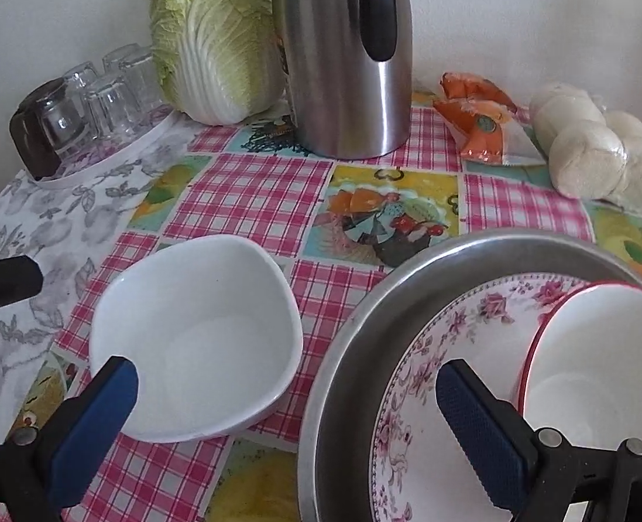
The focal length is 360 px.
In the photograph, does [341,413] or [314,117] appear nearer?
[341,413]

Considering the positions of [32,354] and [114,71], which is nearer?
[32,354]

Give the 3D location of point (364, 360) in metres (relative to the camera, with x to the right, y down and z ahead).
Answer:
(0.020, 0.044, 0.156)

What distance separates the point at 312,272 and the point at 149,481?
0.177 m

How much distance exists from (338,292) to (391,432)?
117 millimetres

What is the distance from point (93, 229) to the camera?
12.01 inches

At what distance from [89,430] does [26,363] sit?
0.236m

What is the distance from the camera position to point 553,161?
265 mm

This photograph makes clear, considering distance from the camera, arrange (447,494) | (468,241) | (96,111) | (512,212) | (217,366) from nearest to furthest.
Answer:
(447,494) < (468,241) < (217,366) < (512,212) < (96,111)

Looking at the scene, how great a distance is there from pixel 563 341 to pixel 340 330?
0.105 metres

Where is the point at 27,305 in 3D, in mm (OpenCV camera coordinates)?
(-269, 44, 249)

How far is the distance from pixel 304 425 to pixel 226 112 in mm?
327

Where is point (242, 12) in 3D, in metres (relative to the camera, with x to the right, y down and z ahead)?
(-0.067, -0.231, 0.270)

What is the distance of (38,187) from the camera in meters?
0.375

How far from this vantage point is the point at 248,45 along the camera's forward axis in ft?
0.985

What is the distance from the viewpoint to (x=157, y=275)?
0.194 meters

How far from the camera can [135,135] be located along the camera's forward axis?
38.8 centimetres

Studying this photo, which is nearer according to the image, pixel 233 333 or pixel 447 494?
pixel 447 494

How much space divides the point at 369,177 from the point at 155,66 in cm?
26.2

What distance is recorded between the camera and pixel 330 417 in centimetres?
13.9

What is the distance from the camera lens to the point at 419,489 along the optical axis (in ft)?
0.430

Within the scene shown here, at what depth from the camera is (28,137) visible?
0.314 m

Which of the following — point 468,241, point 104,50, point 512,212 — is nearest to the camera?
point 468,241
